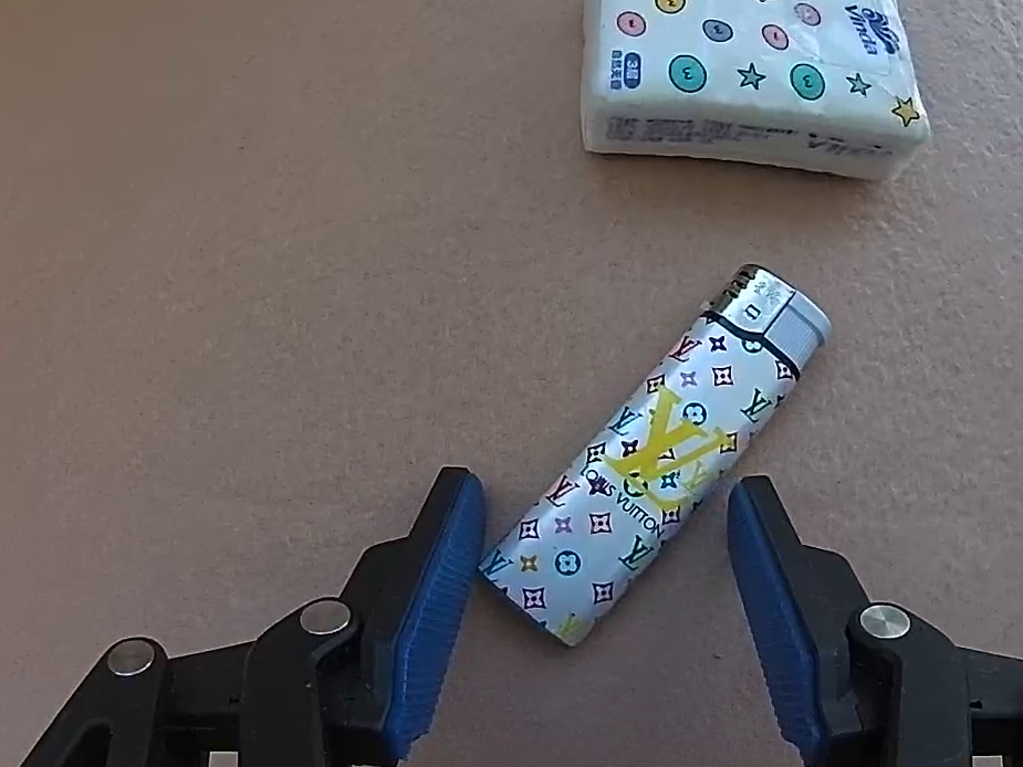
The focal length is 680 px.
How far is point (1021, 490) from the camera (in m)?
0.13
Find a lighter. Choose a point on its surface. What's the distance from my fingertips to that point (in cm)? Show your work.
Where the fingertips would meet: pixel (606, 485), depth ≈ 13.1 cm
Lighter: pixel (658, 453), depth ≈ 12.0 cm
Forward = object depth − fingertip depth = 12.0 − 13.1 = -1.1 cm
Right of the fingertips ≈ 0.9 cm
Down from the fingertips ≈ -0.9 cm
Distance = √(forward² + right² + down²) = √((-1.1)² + 0.9² + (-0.9)²) = 1.7 cm
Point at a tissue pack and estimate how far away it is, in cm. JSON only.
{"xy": [744, 52], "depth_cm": 12.9}
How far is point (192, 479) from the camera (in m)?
0.12
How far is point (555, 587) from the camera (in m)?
0.11
